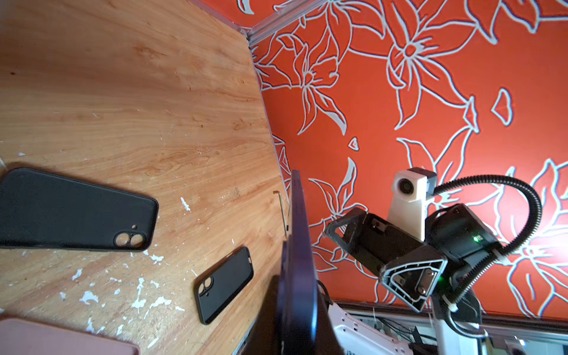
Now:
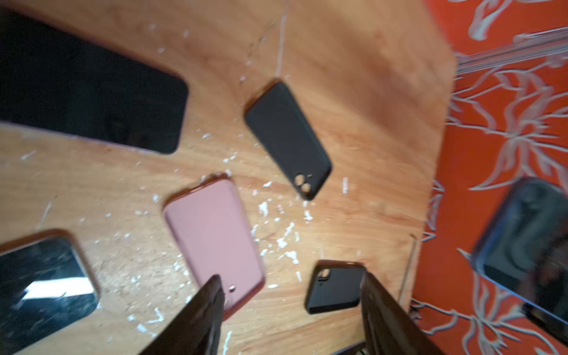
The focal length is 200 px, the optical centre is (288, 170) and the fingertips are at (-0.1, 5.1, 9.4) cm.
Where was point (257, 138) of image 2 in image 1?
[20, 246]
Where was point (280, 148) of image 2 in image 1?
[69, 232]
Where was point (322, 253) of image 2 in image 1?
[195, 271]
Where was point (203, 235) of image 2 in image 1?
out of view
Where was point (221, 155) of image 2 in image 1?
out of view
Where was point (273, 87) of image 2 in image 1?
[3, 179]
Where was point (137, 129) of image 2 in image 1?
out of view
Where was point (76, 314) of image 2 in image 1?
out of view
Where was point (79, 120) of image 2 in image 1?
out of view
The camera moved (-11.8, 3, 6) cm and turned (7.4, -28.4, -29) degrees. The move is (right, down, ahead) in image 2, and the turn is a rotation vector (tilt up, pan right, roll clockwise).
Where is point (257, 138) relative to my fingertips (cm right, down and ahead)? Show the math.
In image 1: (20, 246)
Lens distortion: small
Without the rotation = (20, 246) rotated by (-7.4, 28.4, 29) degrees = (185, 169)
Parallax in x = 185 - 257 = -72 px
Pixels from centre = 185 - 288 = -103 px
Depth = (focal length * move right - pixels from centre * move ahead) / parallax = (200 * (-11.8) - (-103) * 6) / (-72) = (-2360 - (-618)) / (-72) = -1742 / (-72) = 24.2 cm
Right of the camera ~ -3.8 cm
Down from the camera ~ -3.7 cm
From the fingertips = (right, down, depth) - fingertips = (-3.8, -3.7, 24.2) - (-0.1, 5.1, 9.4) = (-3.7, -8.8, 14.8) cm
Between the fingers? no
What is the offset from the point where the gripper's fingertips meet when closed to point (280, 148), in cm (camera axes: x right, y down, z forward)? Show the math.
In image 1: (69, 232)
Lens distortion: small
Without the rotation = (69, 232) rotated by (-7.4, 28.4, 29) degrees = (208, 175)
Parallax in x = 208 - 280 = -72 px
Pixels from centre = 208 - 288 = -80 px
Depth = (focal length * move right - pixels from centre * move ahead) / parallax = (200 * (-11.8) - (-80) * 6) / (-72) = (-2360 - (-480)) / (-72) = -1880 / (-72) = 26.1 cm
Right of the camera = (x - centre x) * depth / focal length = (280 - 288) * 26.1 / 200 = -1.0 cm
Down from the camera = (y - centre y) * depth / focal length = (148 - 170) * 26.1 / 200 = -2.9 cm
From the fingertips = (right, down, depth) - fingertips = (-1.0, -2.9, 26.1) - (-0.1, 5.1, 9.4) = (-0.9, -8.0, 16.7) cm
Between the fingers? no
